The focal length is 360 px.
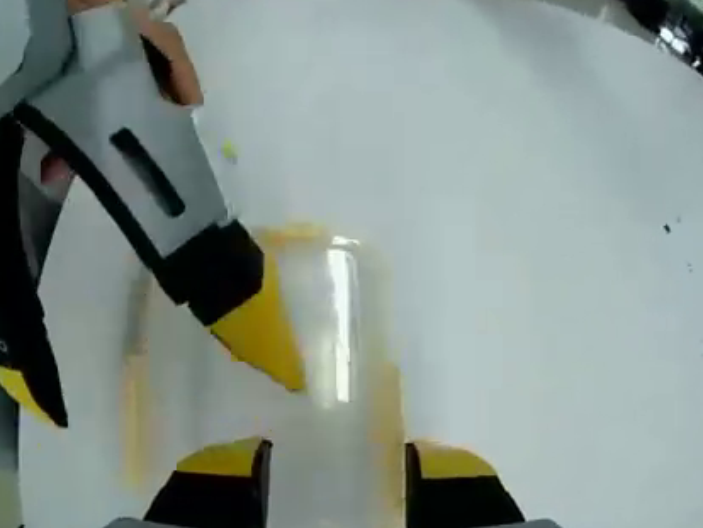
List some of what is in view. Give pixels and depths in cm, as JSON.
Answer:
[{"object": "container", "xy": [321, 433], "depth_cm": 18.7}]

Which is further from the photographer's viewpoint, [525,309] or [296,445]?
[525,309]

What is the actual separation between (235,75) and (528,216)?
12.01 inches

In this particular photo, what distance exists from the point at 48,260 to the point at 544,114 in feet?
1.595

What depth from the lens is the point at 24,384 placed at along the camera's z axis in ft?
0.307

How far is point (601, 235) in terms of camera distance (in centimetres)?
24.7

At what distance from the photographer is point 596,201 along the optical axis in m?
0.261

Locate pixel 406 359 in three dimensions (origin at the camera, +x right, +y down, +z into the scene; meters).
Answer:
(0.033, 0.056, 0.206)

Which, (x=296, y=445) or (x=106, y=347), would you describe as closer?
(x=296, y=445)

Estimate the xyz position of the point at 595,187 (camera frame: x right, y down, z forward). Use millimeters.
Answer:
(220, -72, 267)

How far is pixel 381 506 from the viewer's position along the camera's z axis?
0.169 metres

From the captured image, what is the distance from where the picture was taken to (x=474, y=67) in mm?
331

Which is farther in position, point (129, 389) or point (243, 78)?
point (243, 78)

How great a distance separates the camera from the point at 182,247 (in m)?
0.080

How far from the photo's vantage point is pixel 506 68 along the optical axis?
336 millimetres

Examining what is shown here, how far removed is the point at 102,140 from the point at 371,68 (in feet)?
1.033

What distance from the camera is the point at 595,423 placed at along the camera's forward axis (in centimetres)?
18.5

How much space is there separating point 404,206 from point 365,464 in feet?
0.559
